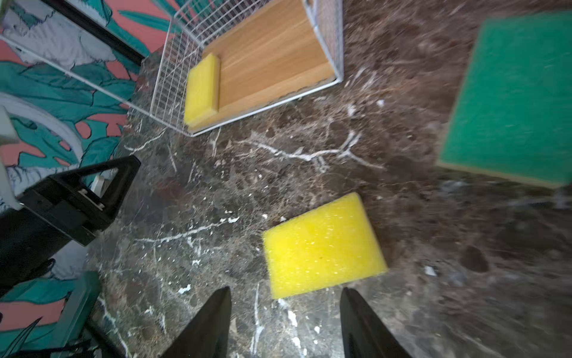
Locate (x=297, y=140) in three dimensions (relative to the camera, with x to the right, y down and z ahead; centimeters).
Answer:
(1.8, -5.5, 26.4)

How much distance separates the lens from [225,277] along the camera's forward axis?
0.909 ft

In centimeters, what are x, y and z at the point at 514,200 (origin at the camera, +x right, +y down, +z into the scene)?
(17.0, 1.0, 14.7)

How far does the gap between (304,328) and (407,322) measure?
9.7 centimetres

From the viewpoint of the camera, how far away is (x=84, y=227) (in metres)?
0.208

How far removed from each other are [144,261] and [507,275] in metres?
0.507

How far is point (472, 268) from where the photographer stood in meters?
0.151

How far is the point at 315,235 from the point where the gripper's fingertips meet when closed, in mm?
109

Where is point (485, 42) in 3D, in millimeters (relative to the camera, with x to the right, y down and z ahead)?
(164, -108, 163)

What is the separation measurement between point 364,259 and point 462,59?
0.638 ft

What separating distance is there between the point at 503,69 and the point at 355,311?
8.01 inches

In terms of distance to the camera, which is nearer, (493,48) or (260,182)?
(493,48)

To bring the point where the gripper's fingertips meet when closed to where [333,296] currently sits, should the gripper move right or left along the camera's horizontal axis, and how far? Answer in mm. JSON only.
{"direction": "right", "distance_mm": 50}

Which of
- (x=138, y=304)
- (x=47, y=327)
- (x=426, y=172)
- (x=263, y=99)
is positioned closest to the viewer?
(x=426, y=172)

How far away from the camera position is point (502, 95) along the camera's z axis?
5.86 inches

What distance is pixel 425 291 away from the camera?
16.2 centimetres

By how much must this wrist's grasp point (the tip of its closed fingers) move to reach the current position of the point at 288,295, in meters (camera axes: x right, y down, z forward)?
(0.006, 0.052, 0.106)

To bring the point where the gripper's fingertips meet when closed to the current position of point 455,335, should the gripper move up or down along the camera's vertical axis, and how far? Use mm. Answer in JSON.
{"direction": "down", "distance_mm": 53}

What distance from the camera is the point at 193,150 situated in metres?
0.392

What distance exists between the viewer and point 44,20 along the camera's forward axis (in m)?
0.545

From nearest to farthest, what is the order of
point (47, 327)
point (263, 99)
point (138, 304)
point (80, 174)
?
point (80, 174), point (263, 99), point (138, 304), point (47, 327)

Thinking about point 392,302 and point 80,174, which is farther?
point 80,174

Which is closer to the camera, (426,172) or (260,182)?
(426,172)

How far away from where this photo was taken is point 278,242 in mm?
219

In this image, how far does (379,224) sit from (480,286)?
0.077 meters

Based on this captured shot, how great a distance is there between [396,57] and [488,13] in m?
0.074

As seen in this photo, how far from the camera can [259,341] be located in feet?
0.753
